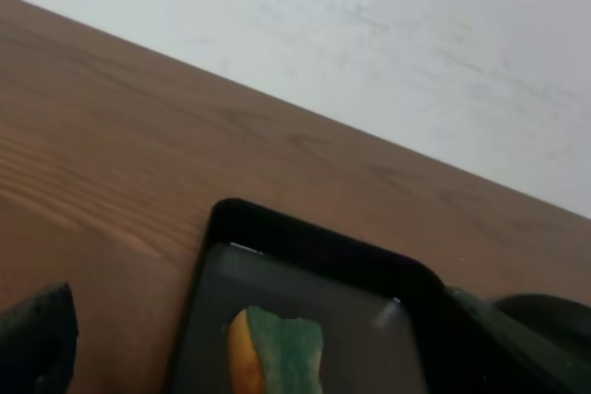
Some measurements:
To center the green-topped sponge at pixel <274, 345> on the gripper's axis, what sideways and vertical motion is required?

1.1 cm to the right / 13.3 cm down

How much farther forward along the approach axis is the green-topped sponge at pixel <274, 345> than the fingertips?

10.2 cm

